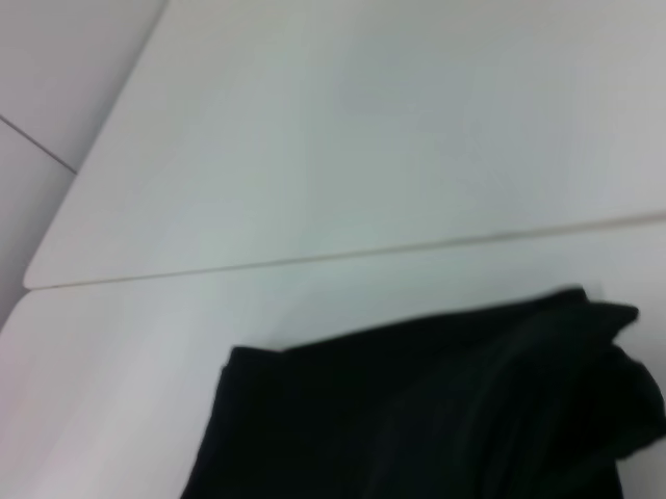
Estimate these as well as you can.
> Let me know whether the spot at <545, 92> is farther from the camera than 700 mm. True or false?
False.
> I need to know which is nearer the camera, the spot at <45, 109> or the spot at <303, 305>.
The spot at <303, 305>.
> Which object lies further away from the lens, the spot at <486, 112> or the spot at <159, 123>?
The spot at <159, 123>.
> Would the spot at <113, 457> be more than 800 mm from the camera in this shot? True or false?
False.
> Camera-to-spot at <35, 366> range? A rough figure will do.
605 mm.
